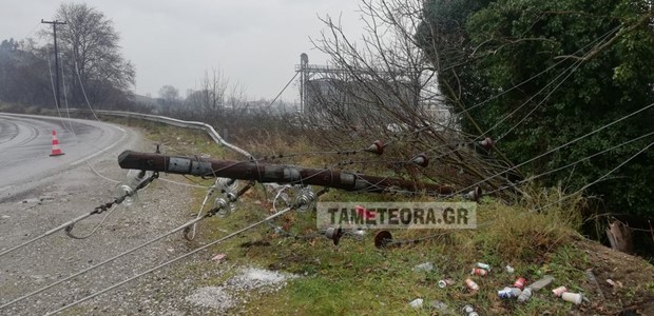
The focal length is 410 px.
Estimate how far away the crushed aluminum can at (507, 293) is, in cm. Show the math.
Endpoints: (497, 292), (521, 292)
Actual span: about 19.3 cm
Span in the image = 521 - 497 = 24 px
Depth = focal length * actual span / span in the image = 410 * 19.3 / 24 = 329.7 cm
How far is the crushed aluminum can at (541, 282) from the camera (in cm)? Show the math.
Endpoints: (531, 289), (552, 276)
Actual span: about 20.7 cm
Span in the image = sqrt((552 - 531)^2 + (289 - 276)^2) = 25 px
Depth = focal length * actual span / span in the image = 410 * 20.7 / 25 = 339.5 cm
